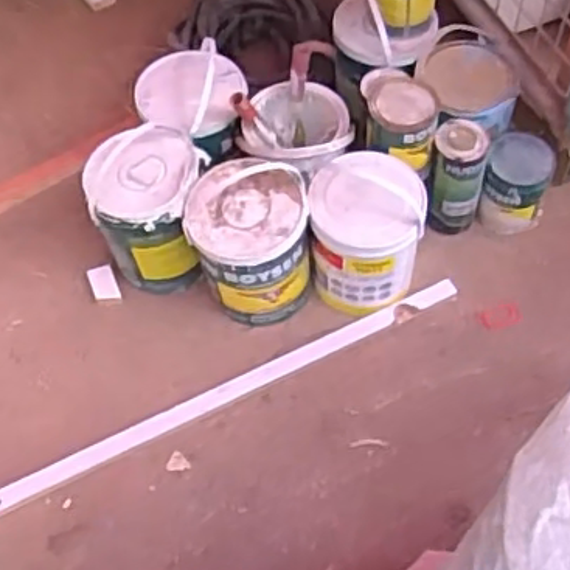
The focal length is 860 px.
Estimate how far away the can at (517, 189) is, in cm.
143.4
